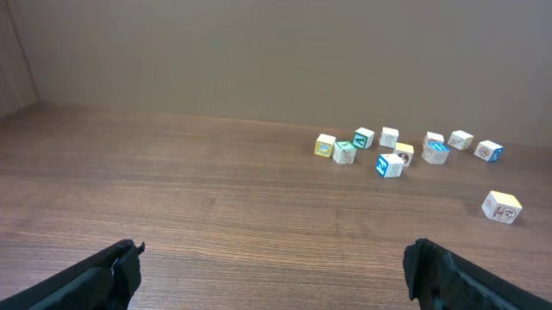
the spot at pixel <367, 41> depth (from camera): 54.5 centimetres
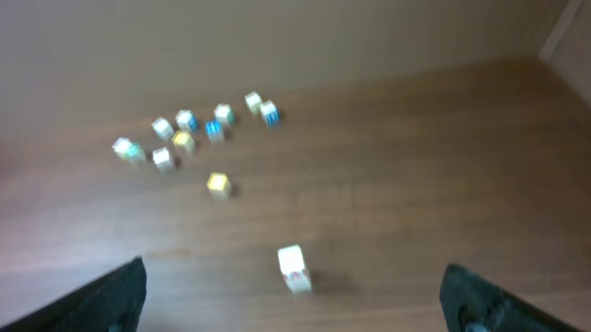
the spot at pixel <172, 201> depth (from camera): 59.9 centimetres
